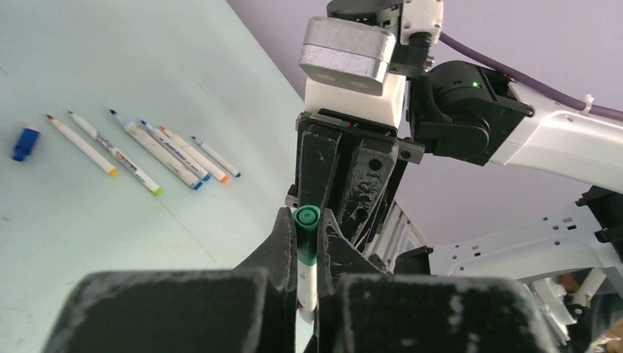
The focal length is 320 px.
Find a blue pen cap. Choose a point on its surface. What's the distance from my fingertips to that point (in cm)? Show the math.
Where the fingertips would meet: at (308, 214), depth ≈ 14.9 cm
Blue pen cap: at (26, 141), depth ≈ 30.1 cm
Ahead = object depth - fingertip depth = 30.1 - 14.9 = 15.2 cm
Right of the fingertips ≈ -27.3 cm
Down from the fingertips ≈ -5.2 cm
Total distance = √(ahead² + right² + down²) = √(15.2² + (-27.3)² + (-5.2)²) = 31.7 cm
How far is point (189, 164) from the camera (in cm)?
41.8
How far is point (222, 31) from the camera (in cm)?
63.1
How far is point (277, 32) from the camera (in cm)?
72.2
